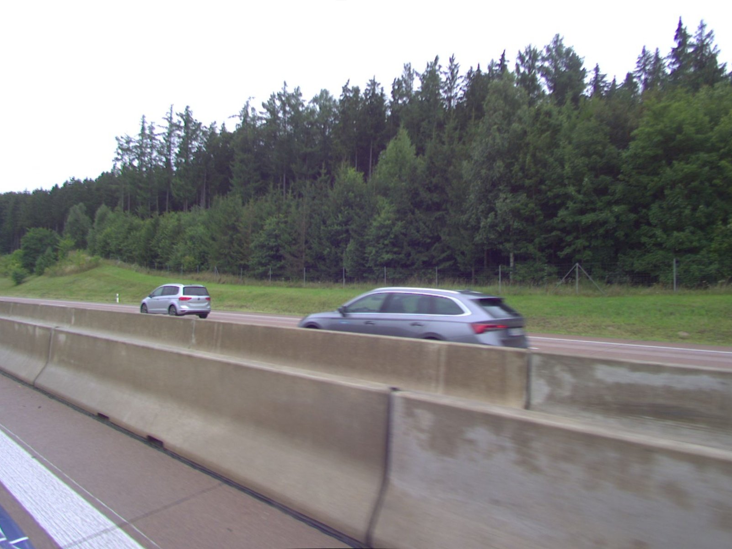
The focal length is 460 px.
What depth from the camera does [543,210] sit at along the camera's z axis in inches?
1321

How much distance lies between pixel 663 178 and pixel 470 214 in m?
16.1

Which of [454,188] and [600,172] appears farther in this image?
[454,188]

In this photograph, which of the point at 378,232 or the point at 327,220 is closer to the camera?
the point at 378,232

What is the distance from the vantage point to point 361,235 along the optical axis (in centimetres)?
4381

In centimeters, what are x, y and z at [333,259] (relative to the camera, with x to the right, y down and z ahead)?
(-329, -152, 4600)

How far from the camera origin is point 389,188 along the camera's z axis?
44413mm

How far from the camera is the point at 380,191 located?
156ft

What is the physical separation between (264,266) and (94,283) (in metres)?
35.5

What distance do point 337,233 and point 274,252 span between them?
874 cm

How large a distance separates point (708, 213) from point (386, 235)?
22.7 metres

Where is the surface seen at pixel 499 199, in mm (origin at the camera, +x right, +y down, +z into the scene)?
(10481, -5748, 36633)

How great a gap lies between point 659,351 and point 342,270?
42.0m

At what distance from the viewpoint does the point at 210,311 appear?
19.1m

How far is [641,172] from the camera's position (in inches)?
1188

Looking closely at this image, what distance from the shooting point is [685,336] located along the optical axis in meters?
5.32

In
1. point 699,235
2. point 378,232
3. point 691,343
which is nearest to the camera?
point 691,343

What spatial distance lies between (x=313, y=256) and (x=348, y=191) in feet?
25.6

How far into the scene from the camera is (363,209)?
153 feet

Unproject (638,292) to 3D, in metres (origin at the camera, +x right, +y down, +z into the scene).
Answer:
(15.78, 1.01, 27.28)

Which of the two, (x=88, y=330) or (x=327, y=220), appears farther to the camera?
(x=327, y=220)

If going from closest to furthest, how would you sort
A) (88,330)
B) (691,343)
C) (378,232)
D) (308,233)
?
1. (691,343)
2. (88,330)
3. (378,232)
4. (308,233)

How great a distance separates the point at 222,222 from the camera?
5988 cm
